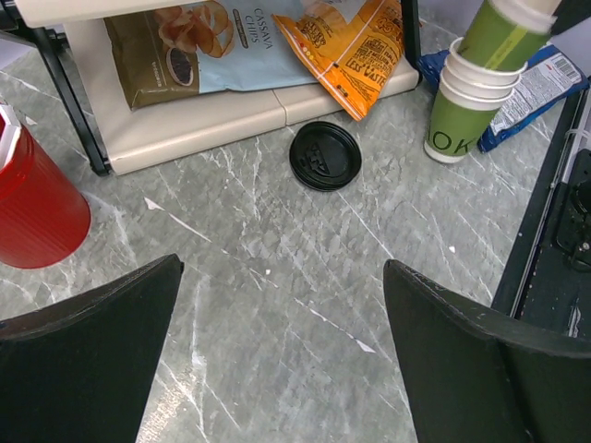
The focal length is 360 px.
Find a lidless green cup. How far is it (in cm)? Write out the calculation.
Location: (508, 31)
Edge pixels: (472, 21), (536, 50)
Span in the image = √((536 - 472)² + (50 - 21)²) = 70 px
Actual span ≈ 7.1 cm
Depth = focal length · actual span / span in the image = 360 · 7.1 / 70 = 36.5 cm
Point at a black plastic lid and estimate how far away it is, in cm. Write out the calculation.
Location: (325, 154)
Edge pixels: (298, 131), (349, 182)
Span in the image = √((349 - 298)² + (182 - 131)²) = 72 px
Actual span ≈ 9.2 cm
Depth = focal length · actual span / span in the image = 360 · 9.2 / 72 = 46.0 cm
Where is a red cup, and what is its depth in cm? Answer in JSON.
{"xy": [43, 211], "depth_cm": 32.7}
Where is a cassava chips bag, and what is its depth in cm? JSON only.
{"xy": [189, 50], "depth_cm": 45.7}
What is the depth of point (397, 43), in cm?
53.6
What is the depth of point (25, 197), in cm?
29.8
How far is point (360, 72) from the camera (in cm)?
49.8
